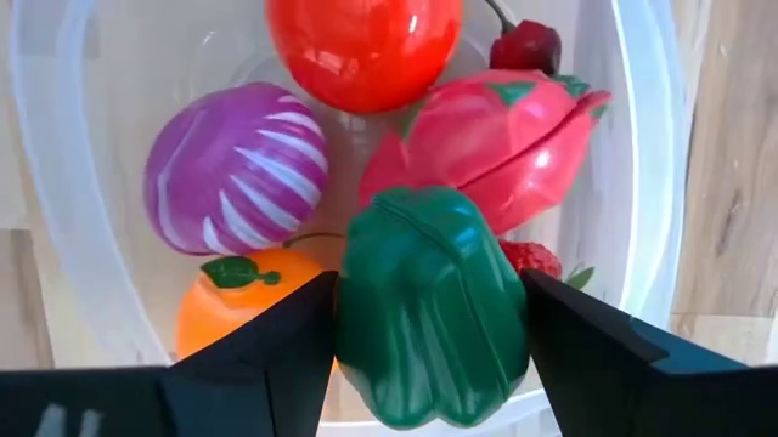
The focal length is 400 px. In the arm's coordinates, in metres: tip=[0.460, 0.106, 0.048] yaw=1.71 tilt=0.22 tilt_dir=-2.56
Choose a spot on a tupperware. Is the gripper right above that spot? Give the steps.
Tupperware: pixel (644, 146)
Spot straight below the gripper: (434, 286)
Gap right in the image ~ 0.077 m
Gap up in the image ~ 0.040 m
Image right, in the arm's axes = (cos(yaw), sin(yaw)) = (cos(1.71), sin(1.71)) = (-0.139, 0.990)
Image up, in the arm's axes = (-sin(yaw), cos(yaw)) = (-0.990, -0.139)
Move = gap right * image right + gap up * image up = 0.077 * (-0.139, 0.990) + 0.040 * (-0.990, -0.139) = (-0.050, 0.071) m
New position = tip + move = (0.460, 0.106) + (-0.050, 0.071) = (0.410, 0.177) m
Length of the move = sqrt((-0.050)**2 + 0.071**2) = 0.087 m
Lined up (within 0.02 m)? 0.087 >= 0.02, so no
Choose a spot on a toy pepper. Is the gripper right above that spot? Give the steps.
Toy pepper: pixel (426, 305)
Spot straight below the gripper: (434, 286)
Gap right in the image ~ -0.001 m
Gap up in the image ~ 0.004 m
Image right, in the arm's axes = (cos(yaw), sin(yaw)) = (cos(1.71), sin(1.71)) = (-0.139, 0.990)
Image up, in the arm's axes = (-sin(yaw), cos(yaw)) = (-0.990, -0.139)
Move = gap right * image right + gap up * image up = -0.001 * (-0.139, 0.990) + 0.004 * (-0.990, -0.139) = (-0.004, -0.002) m
New position = tip + move = (0.460, 0.106) + (-0.004, -0.002) = (0.456, 0.104) m
Length of the move = sqrt((-0.004)**2 + (-0.002)**2) = 0.004 m
Lined up (within 0.02 m)? 0.004 < 0.02, so yes
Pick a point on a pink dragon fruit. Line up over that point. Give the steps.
Pink dragon fruit: pixel (486, 146)
Spot straight below the gripper: (434, 286)
Gap right in the image ~ 0.013 m
Gap up in the image ~ 0.038 m
Image right, in the arm's axes = (cos(yaw), sin(yaw)) = (cos(1.71), sin(1.71)) = (-0.139, 0.990)
Image up, in the arm's axes = (-sin(yaw), cos(yaw)) = (-0.990, -0.139)
Move = gap right * image right + gap up * image up = 0.013 * (-0.139, 0.990) + 0.038 * (-0.990, -0.139) = (-0.039, 0.008) m
New position = tip + move = (0.460, 0.106) + (-0.039, 0.008) = (0.421, 0.114) m
Length of the move = sqrt((-0.039)**2 + 0.008**2) = 0.040 m
Lined up already (within 0.02 m)? 0.040 >= 0.02, so no
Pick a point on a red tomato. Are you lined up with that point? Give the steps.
Red tomato: pixel (362, 50)
Spot straight below the gripper: (434, 286)
Gap right in the image ~ -0.020 m
Gap up in the image ~ 0.061 m
Image right, in the arm's axes = (cos(yaw), sin(yaw)) = (cos(1.71), sin(1.71)) = (-0.139, 0.990)
Image up, in the arm's axes = (-sin(yaw), cos(yaw)) = (-0.990, -0.139)
Move = gap right * image right + gap up * image up = -0.020 * (-0.139, 0.990) + 0.061 * (-0.990, -0.139) = (-0.058, -0.028) m
New position = tip + move = (0.460, 0.106) + (-0.058, -0.028) = (0.402, 0.078) m
Length of the move = sqrt((-0.058)**2 + (-0.028)**2) = 0.064 m
Lined up (within 0.02 m)? 0.064 >= 0.02, so no
